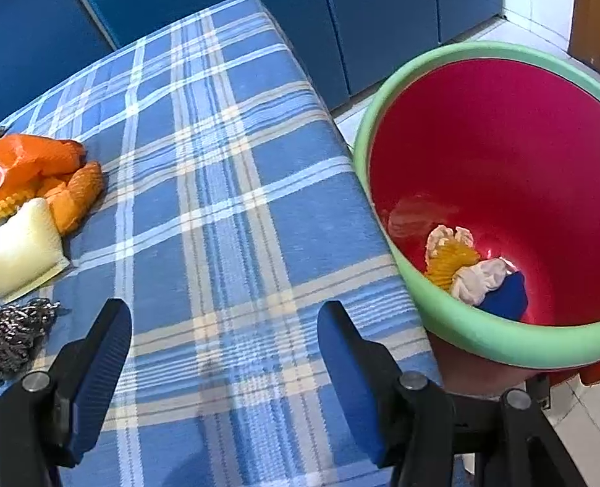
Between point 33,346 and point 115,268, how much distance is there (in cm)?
7.7

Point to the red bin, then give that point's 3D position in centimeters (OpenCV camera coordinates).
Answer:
(531, 350), at (10.6, 4.9, 14.3)

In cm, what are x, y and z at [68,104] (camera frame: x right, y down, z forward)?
(-25.5, -15.6, 34.5)

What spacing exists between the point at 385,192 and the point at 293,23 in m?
0.62

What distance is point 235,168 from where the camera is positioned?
228mm

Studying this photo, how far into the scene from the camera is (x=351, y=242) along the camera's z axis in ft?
0.60

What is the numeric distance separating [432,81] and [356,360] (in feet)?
0.83

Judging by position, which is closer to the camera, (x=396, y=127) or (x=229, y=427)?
(x=229, y=427)

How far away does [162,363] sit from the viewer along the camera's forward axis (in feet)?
0.56

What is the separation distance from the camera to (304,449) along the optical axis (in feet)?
0.45

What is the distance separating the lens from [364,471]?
12.8cm

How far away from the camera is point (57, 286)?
0.694 ft

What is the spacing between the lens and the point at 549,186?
0.31 m

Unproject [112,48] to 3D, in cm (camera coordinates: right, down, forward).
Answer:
(-33.4, -35.9, 56.6)

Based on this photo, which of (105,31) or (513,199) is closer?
(513,199)

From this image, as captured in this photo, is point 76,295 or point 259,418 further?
point 76,295

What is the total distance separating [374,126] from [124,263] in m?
0.18

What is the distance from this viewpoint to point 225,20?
13.84 inches
